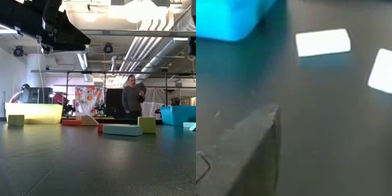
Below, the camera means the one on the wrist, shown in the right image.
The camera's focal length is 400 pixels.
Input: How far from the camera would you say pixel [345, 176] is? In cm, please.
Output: 32.8 cm
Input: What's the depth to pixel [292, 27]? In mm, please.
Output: 512 mm
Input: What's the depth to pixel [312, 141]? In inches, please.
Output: 14.1 in
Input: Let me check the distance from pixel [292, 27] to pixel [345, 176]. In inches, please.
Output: 9.6 in
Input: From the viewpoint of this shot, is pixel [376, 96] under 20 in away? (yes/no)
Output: yes
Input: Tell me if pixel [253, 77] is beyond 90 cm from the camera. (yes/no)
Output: no
